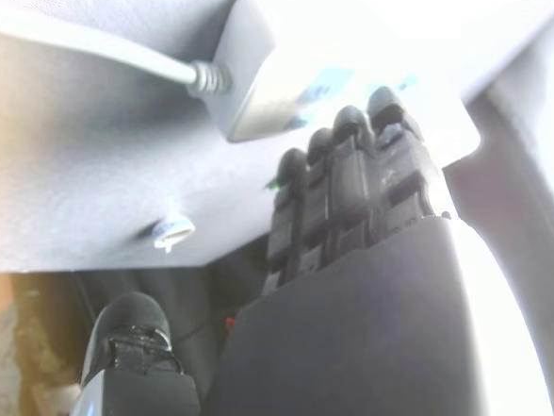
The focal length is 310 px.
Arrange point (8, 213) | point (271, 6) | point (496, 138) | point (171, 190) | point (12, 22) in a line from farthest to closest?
point (496, 138) > point (171, 190) > point (8, 213) > point (271, 6) > point (12, 22)

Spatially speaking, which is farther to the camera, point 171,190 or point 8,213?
point 171,190

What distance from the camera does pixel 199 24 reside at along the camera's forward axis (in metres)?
0.130

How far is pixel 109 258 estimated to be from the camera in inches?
14.23

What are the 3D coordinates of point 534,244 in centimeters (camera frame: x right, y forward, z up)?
(51.7, 58.0, -7.3)

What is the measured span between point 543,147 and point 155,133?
638 mm

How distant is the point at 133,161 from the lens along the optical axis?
204 mm

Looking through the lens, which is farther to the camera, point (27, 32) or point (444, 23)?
point (444, 23)

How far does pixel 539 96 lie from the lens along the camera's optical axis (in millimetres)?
455

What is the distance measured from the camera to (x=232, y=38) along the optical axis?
0.133 meters

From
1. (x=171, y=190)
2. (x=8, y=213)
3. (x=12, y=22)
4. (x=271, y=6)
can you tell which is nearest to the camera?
(x=12, y=22)

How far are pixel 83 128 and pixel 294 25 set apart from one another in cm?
11.1

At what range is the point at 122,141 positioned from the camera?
0.180m

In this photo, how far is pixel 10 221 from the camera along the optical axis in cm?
19.8

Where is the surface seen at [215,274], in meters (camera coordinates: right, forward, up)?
(-0.154, 0.786, -0.166)

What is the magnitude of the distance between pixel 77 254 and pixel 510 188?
73.2 centimetres

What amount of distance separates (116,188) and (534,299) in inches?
28.76

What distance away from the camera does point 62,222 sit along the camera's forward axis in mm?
232

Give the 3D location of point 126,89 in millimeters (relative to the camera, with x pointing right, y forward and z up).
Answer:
(-68, 147, 54)

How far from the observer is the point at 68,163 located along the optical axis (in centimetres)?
17.5

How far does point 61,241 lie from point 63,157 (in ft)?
0.407

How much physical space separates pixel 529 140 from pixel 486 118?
88mm
